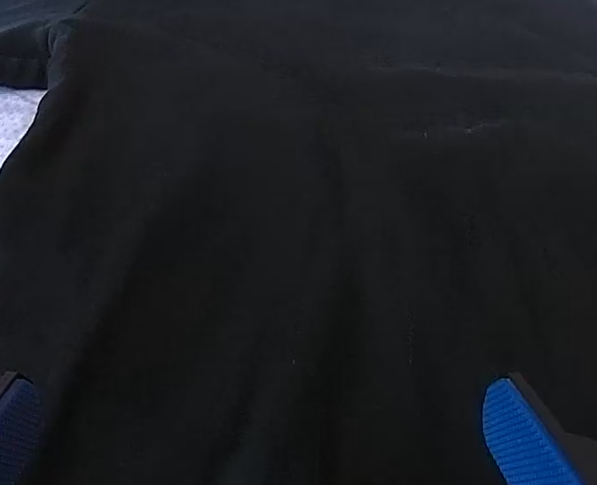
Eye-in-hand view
Input: Where along the depth axis is the surface at (324,322), counting from the camera? Round it.
Output: Relative to the camera, the surface at (324,322) sits at a depth of 18 centimeters.
Input: What's the z-distance of the surface at (562,441) from the camera? Round it.
Output: The camera sees the surface at (562,441) at a depth of 9 centimeters.
Input: Say the depth of the surface at (378,338). Round it.
Output: The surface at (378,338) sits 17 centimeters from the camera.
